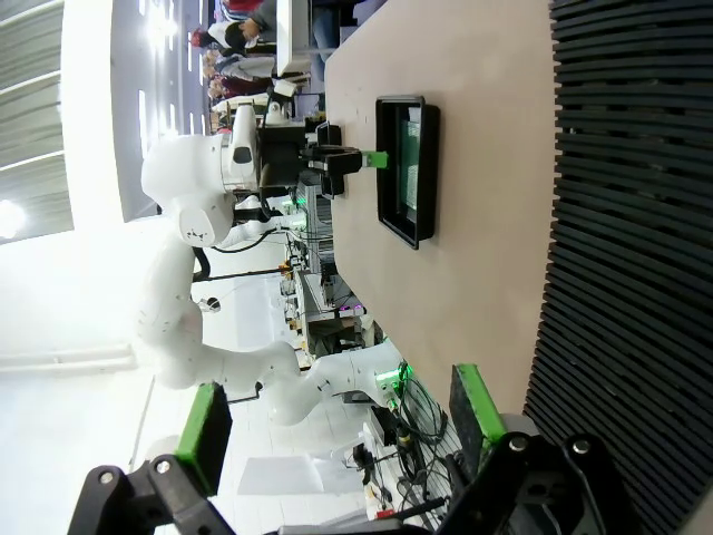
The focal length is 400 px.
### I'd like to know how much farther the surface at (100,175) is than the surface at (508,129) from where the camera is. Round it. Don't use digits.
three hundred eight centimetres

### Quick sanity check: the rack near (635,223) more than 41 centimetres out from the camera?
no

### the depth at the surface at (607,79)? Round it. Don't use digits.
nineteen centimetres

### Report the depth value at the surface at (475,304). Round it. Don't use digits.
forty-three centimetres

